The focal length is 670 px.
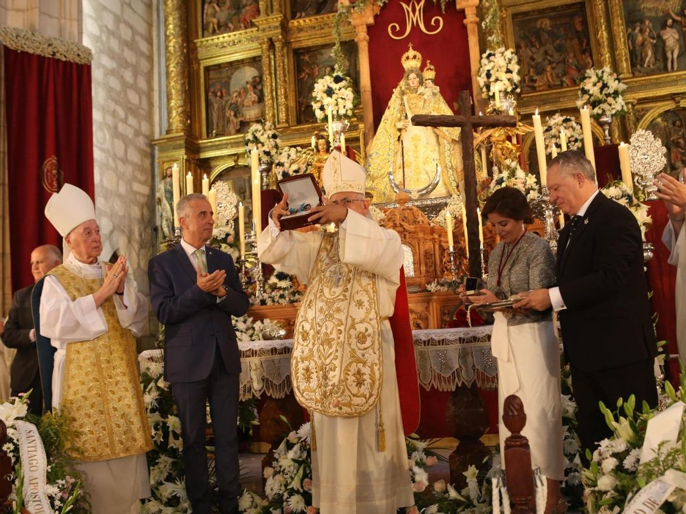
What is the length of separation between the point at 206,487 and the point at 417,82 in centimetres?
478

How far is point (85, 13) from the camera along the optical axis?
893 cm

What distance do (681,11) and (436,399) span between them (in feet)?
22.6

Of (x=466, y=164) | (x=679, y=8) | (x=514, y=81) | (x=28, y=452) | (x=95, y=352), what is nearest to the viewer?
(x=28, y=452)

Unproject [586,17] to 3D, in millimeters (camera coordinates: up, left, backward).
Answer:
(3318, -3368, -9180)

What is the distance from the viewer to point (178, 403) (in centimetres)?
350

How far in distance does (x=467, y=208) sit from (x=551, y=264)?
1.10m

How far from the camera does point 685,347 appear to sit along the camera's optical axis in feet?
9.63

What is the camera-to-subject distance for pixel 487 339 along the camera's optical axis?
13.0 feet

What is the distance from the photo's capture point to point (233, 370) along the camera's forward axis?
3.57 metres

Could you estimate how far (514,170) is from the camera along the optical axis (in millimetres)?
5529

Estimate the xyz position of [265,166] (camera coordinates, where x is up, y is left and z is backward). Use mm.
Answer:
(1022, 872, -7588)

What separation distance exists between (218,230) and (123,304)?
228 cm

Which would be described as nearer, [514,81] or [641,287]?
[641,287]

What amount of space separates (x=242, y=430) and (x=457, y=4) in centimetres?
540

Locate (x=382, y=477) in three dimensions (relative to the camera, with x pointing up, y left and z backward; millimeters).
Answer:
(-1042, -188, -3151)

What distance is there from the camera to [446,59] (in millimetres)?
7939

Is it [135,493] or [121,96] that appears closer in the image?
[135,493]

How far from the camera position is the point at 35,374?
459 centimetres

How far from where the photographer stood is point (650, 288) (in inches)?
195

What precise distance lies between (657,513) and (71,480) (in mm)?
2482

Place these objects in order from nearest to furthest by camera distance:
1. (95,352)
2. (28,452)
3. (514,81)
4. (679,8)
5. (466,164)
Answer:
(28,452), (95,352), (466,164), (514,81), (679,8)

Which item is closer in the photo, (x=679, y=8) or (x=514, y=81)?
(x=514, y=81)
